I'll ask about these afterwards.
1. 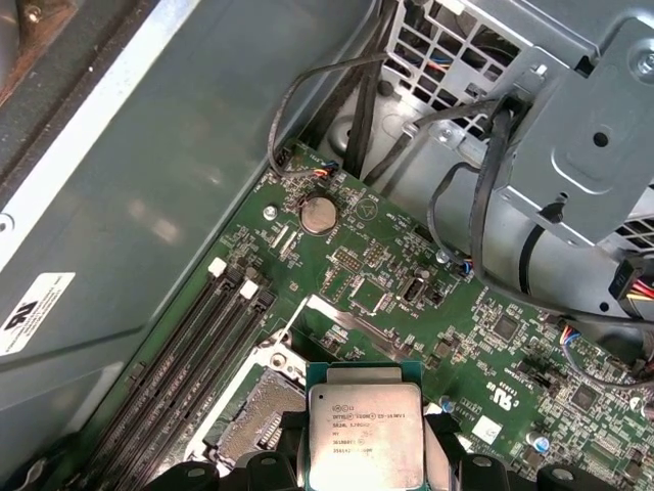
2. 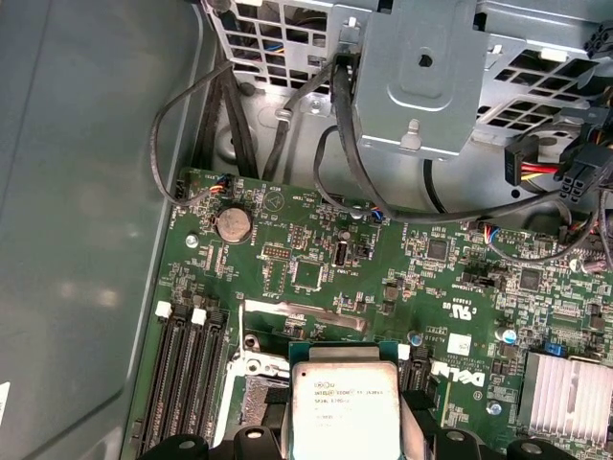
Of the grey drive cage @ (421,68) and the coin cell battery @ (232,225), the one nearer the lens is the grey drive cage.
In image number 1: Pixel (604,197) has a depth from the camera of 15 cm.
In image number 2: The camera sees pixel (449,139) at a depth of 15 cm.
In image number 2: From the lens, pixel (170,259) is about 23 cm away.
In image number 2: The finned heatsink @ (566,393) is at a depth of 21 cm.
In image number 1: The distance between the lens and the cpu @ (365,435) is 14 cm.
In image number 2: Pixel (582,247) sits 22 cm from the camera.
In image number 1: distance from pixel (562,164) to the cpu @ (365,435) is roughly 12 cm
